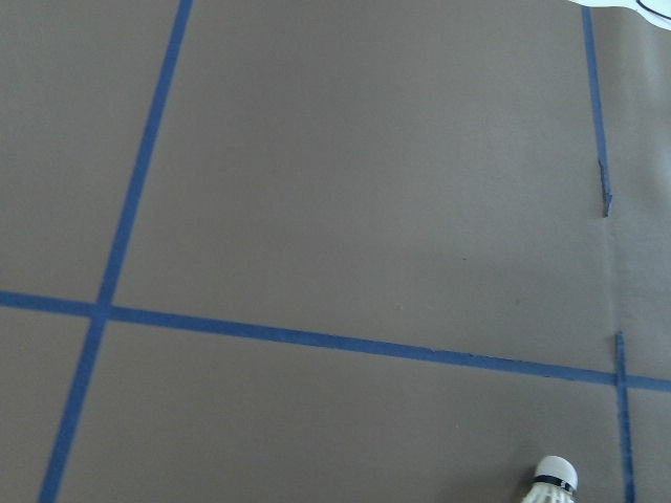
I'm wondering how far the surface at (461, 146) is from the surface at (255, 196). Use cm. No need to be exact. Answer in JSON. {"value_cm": 20}
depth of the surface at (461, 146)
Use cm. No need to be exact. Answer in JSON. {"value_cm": 46}
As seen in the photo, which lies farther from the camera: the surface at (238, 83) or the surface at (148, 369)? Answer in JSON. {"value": "surface at (238, 83)"}
